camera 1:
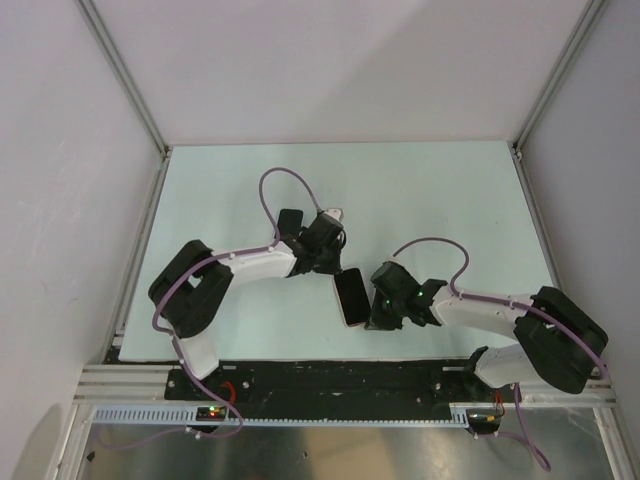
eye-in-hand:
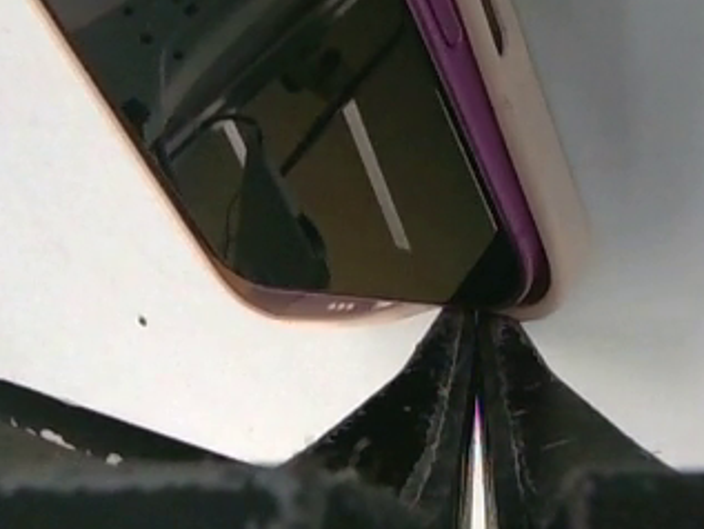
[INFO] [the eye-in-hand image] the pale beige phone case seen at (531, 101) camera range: 120 mm
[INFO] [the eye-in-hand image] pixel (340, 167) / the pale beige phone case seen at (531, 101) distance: 32 mm
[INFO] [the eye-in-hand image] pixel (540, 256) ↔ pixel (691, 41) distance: 38 mm
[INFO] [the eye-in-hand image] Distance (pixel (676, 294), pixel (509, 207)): 33 mm
